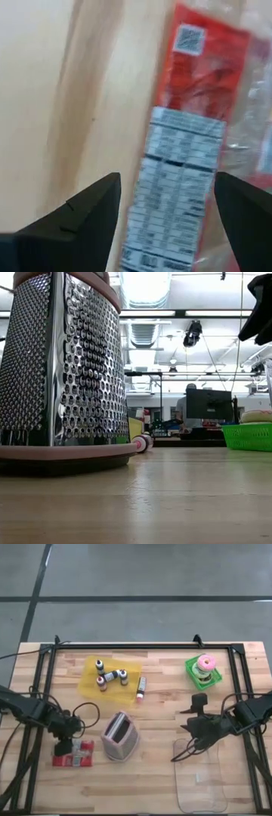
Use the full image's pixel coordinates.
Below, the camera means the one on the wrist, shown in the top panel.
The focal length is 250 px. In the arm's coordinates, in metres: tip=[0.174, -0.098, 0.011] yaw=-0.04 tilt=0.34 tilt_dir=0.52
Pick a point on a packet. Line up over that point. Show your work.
Packet: pixel (220, 151)
Where the gripper would land: (152, 165)
Offset right in the image ~ 0.041 m
Offset up in the image ~ 0.007 m
Image right, in the arm's axes = (cos(yaw), sin(yaw)) = (cos(-0.04), sin(-0.04)) = (0.999, -0.040)
Image up, in the arm's axes = (-sin(yaw), cos(yaw)) = (0.040, 0.999)
Move = offset right * image right + offset up * image up = 0.041 * (0.999, -0.040) + 0.007 * (0.040, 0.999) = (0.041, 0.005) m
Goal = tip + move = (0.174, -0.098) + (0.041, 0.005) = (0.215, -0.093) m
Length of the move = sqrt(0.041**2 + 0.005**2) = 0.041 m
Already lined up (within 0.02 m)? 0.041 >= 0.02, so no
